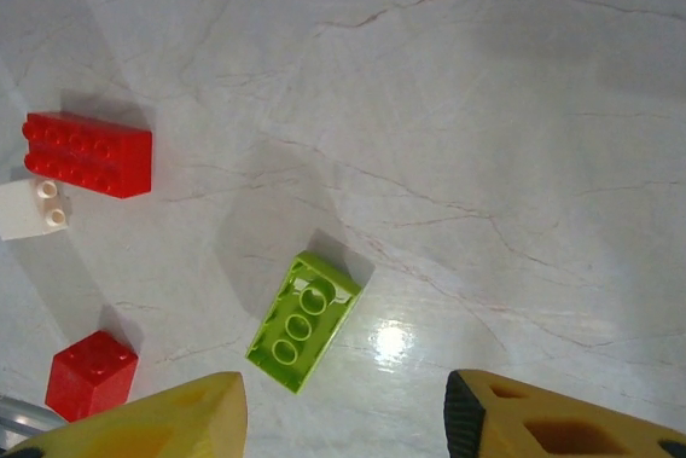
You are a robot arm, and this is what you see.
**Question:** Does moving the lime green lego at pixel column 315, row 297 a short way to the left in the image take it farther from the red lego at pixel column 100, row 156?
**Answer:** No.

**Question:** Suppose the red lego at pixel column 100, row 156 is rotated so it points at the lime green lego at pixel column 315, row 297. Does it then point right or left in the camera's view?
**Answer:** Right.

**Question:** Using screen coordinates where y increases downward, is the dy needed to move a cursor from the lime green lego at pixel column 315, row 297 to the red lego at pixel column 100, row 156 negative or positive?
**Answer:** Negative.

